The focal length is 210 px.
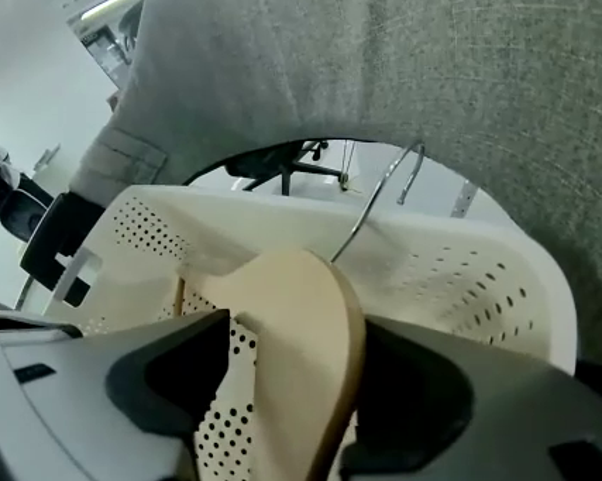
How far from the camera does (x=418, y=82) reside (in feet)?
0.348

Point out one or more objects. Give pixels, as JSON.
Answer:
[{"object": "wooden hanger", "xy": [289, 349]}]

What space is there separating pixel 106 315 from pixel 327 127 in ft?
1.095

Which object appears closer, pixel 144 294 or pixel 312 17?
pixel 312 17

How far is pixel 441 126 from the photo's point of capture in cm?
11.6

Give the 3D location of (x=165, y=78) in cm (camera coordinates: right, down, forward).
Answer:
(-13.8, -16.2, 15.4)

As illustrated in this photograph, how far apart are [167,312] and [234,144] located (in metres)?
0.242

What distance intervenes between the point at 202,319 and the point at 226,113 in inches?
8.05

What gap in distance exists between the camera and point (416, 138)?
0.463ft

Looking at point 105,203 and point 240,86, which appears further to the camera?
point 105,203

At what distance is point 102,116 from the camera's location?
6.487 feet

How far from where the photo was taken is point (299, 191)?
124.7 centimetres

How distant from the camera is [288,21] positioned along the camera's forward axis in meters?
0.115

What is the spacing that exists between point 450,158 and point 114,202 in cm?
33.0

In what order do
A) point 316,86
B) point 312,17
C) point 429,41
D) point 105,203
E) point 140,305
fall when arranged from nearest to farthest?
point 429,41, point 312,17, point 316,86, point 105,203, point 140,305

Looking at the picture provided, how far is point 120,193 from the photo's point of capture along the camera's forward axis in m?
0.195

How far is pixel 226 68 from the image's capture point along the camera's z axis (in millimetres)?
156

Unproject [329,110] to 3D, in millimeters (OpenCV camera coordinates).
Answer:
(27, -115, 169)
